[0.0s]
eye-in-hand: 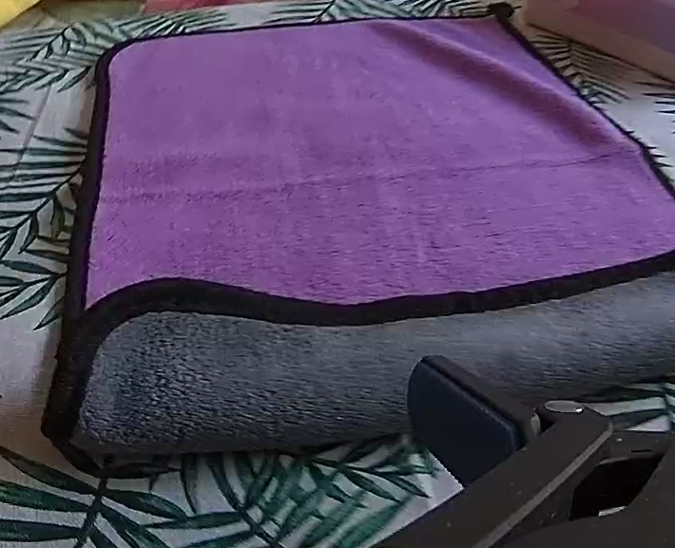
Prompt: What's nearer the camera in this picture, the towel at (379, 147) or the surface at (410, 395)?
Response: surface at (410, 395)

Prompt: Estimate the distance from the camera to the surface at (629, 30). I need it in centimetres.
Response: 42.7

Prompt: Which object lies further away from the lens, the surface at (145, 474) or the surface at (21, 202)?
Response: surface at (21, 202)

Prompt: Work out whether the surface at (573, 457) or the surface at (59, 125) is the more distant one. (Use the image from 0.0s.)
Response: surface at (59, 125)

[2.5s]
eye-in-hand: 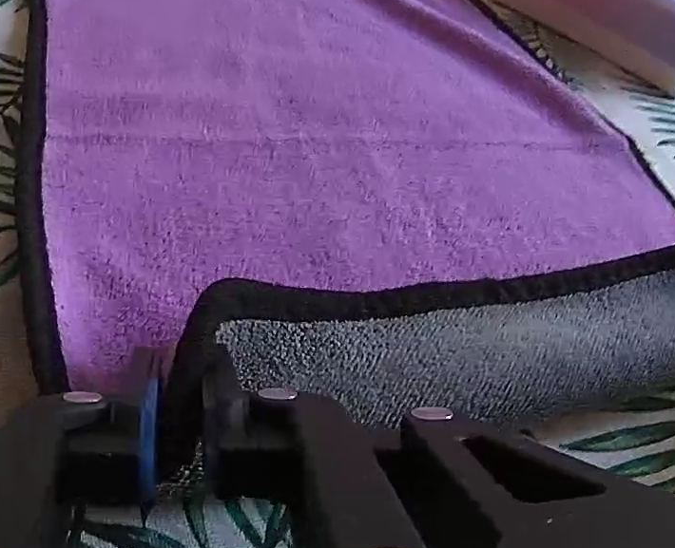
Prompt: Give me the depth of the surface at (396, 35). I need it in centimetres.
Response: 35.8

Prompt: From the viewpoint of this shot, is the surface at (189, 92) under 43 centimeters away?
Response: yes

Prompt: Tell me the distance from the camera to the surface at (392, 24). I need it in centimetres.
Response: 36.9

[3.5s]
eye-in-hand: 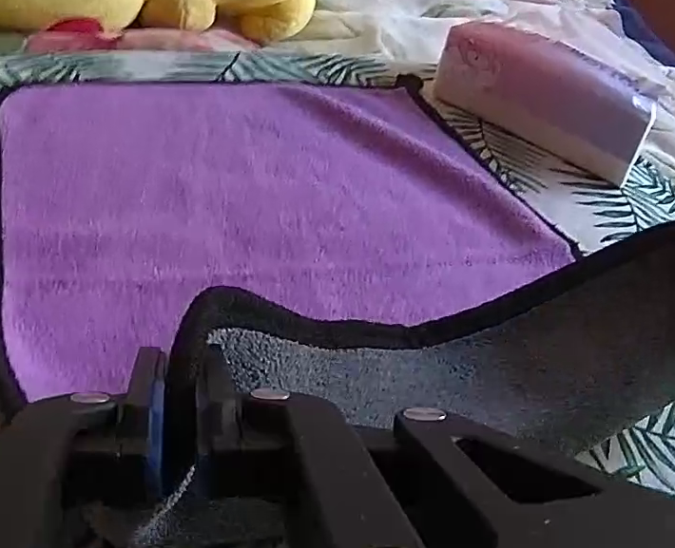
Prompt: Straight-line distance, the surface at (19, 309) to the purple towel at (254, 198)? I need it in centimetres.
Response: 13.0

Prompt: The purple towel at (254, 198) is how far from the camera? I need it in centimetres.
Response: 32.7

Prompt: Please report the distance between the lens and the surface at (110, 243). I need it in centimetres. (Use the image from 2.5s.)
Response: 20.2

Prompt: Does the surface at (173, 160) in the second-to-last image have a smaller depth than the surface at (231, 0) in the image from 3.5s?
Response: yes

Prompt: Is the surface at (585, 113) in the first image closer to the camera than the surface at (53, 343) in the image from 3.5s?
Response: no

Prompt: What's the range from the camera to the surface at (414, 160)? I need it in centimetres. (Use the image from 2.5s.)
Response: 27.6

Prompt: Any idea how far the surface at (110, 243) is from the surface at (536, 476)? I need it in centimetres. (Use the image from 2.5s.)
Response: 15.2

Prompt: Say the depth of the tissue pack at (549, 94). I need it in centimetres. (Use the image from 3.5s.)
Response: 44.5

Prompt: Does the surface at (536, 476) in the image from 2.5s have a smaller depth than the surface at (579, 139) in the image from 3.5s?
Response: yes

